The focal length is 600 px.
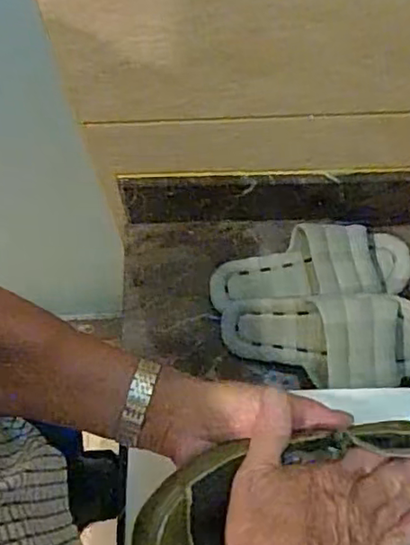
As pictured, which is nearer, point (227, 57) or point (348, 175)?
point (227, 57)

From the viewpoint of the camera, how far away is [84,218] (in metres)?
0.877

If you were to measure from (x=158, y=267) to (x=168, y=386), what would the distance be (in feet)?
1.342

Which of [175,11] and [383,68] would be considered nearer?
[175,11]

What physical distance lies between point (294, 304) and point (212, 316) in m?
0.117

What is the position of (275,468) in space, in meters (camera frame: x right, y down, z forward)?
(0.048, 0.133, 0.411)

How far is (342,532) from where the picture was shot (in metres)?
0.393

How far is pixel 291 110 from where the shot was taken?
2.282 feet

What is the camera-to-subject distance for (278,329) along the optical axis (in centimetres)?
77.2

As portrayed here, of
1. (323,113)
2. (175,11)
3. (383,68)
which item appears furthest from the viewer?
(323,113)

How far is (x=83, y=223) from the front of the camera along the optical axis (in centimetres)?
88.5

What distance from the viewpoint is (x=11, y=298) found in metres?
0.485

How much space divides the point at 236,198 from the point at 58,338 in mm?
439

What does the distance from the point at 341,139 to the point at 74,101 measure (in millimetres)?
330

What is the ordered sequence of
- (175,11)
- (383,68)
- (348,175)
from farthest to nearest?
(348,175) → (383,68) → (175,11)

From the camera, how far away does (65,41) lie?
1.970ft

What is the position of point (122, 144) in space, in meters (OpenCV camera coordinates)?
(-0.103, -0.162, 0.748)

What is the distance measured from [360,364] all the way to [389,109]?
11.82 inches

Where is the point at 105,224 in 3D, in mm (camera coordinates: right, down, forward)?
(-147, -71, 885)

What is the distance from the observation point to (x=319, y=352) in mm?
754

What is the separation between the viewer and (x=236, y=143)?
0.748 metres

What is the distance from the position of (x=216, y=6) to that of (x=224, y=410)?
0.369 m

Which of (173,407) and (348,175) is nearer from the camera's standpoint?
(173,407)
